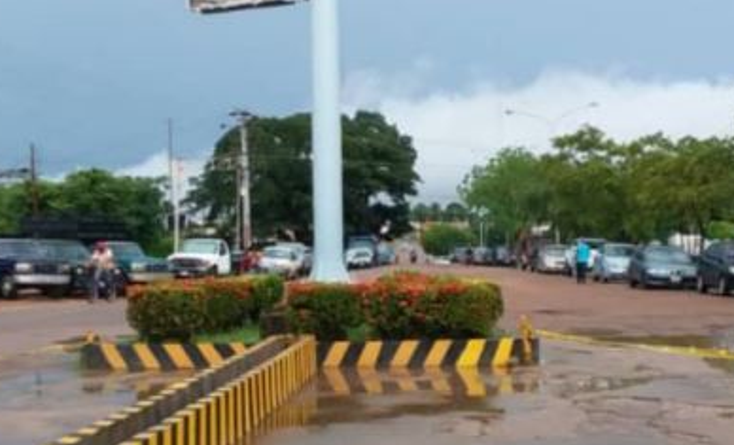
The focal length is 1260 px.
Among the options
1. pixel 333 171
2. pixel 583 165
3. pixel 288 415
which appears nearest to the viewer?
pixel 288 415

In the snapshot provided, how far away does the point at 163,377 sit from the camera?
602 inches

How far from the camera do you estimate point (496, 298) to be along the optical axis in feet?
55.3

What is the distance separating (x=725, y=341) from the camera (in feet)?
64.7

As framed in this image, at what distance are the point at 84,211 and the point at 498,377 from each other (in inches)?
2225

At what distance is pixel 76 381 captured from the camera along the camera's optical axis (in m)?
15.0

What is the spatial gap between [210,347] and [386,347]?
2278 mm

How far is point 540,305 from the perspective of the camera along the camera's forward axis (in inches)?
1213

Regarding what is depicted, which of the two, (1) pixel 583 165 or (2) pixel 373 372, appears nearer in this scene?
(2) pixel 373 372

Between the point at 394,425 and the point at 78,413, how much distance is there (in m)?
3.23

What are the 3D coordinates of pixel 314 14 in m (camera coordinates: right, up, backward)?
(-0.85, 3.39, -20.80)

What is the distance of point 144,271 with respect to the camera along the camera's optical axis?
40321mm

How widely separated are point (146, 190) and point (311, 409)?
62220 millimetres

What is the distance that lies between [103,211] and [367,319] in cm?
5455

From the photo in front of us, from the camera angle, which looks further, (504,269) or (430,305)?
(504,269)

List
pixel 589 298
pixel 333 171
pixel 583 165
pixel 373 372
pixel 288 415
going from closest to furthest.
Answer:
pixel 288 415
pixel 373 372
pixel 333 171
pixel 589 298
pixel 583 165

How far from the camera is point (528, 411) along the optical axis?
1170cm

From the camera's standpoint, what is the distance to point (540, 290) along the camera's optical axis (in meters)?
40.6

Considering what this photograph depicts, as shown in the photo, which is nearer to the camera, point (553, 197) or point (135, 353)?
point (135, 353)

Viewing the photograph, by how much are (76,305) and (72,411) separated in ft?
69.4

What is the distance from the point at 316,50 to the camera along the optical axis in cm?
2063

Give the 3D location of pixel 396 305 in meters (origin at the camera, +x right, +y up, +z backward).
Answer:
(0.38, -1.10, -16.56)

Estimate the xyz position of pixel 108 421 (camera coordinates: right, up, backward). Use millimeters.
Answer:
(-1546, -1189, -7470)
